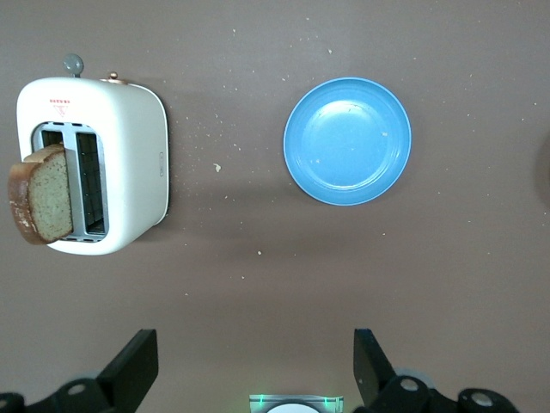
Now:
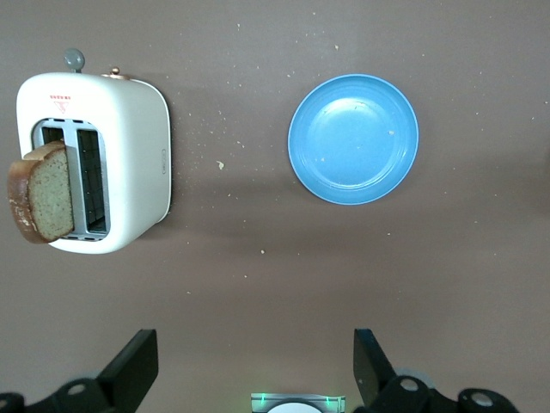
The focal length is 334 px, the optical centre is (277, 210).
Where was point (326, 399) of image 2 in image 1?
[325, 400]
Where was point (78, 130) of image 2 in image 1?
[77, 133]
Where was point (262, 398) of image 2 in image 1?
[260, 400]
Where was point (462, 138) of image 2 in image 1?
[454, 139]
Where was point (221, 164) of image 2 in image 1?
[218, 167]
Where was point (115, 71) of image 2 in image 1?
[113, 76]
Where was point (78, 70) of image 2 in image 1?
[77, 75]
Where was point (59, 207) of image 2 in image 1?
[58, 209]
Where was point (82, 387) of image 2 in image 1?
on the gripper
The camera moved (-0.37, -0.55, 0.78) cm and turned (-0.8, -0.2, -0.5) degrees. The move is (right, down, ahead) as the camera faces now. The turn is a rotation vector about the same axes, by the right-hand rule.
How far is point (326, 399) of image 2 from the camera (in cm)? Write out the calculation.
Match in image 1: (325, 400)
Lens distortion: small
Without the rotation = (325, 400) rotated by (0.8, 0.2, 0.5) degrees = (324, 394)
Disparity in y = 394 - 399 = -5 px, too small to triangulate
Depth ≈ 68.4 cm
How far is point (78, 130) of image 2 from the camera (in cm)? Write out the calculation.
Match in image 1: (77, 133)
Lens distortion: small
Without the rotation = (77, 133) rotated by (0.8, 0.2, 0.5) degrees = (79, 126)
Disparity in y = 126 - 130 = -4 px, too small to triangulate
Depth ≈ 38.9 cm
